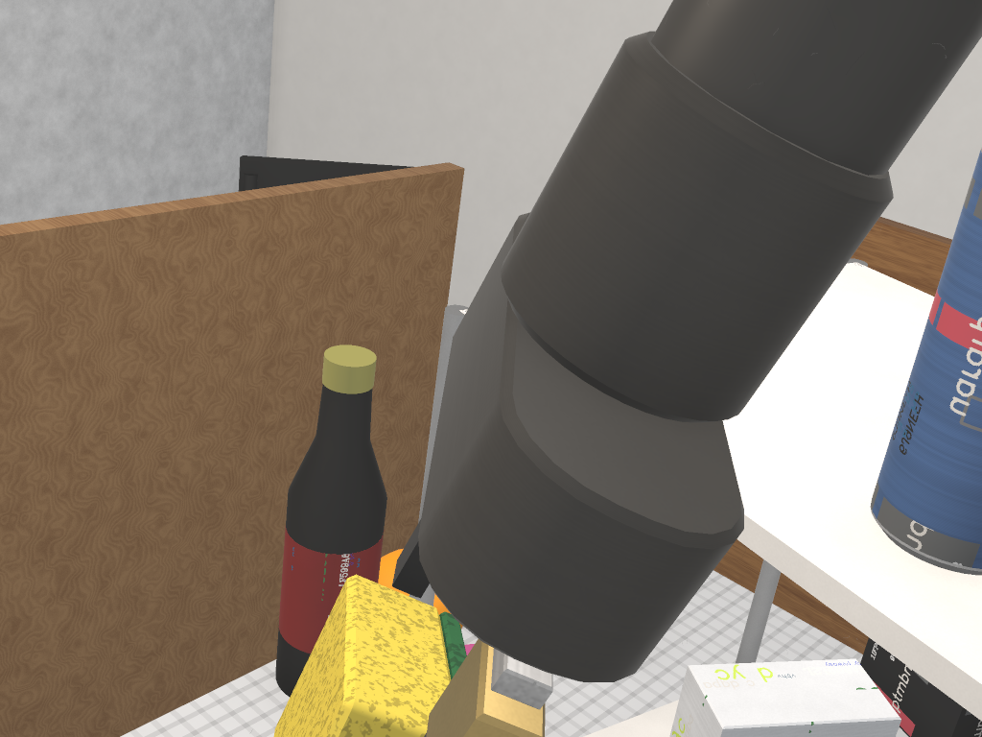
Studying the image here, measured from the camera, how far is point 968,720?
0.741m

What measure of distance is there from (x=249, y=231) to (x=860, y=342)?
19.63 inches

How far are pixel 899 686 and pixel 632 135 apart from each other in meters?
0.683

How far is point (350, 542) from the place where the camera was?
68.4 cm

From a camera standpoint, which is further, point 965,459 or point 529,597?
point 965,459

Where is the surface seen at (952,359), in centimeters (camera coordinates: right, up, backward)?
(14.1, 0.3, -35.4)

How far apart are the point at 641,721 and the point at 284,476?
16.20 inches

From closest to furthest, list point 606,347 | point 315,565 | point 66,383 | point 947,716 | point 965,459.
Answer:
point 606,347 < point 965,459 < point 315,565 < point 947,716 < point 66,383

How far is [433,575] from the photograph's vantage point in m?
0.210

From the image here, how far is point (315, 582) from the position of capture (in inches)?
27.32

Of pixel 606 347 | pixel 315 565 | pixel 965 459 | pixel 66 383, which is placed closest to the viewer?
pixel 606 347

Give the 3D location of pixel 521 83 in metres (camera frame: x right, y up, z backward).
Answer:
(0.084, 0.796, -3.226)

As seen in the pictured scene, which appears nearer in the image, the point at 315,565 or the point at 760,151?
the point at 760,151

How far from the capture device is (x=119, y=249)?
2.646 feet

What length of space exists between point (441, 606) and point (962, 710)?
0.338m

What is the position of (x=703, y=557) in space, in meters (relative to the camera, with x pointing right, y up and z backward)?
(0.036, -0.032, -0.197)

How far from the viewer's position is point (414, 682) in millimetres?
284

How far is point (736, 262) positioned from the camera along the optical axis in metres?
0.204

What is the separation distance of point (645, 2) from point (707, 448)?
9.619 feet

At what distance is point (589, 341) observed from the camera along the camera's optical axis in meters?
0.216

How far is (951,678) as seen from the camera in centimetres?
33.1

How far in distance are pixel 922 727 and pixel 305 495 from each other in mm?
436

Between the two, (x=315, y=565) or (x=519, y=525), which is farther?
(x=315, y=565)
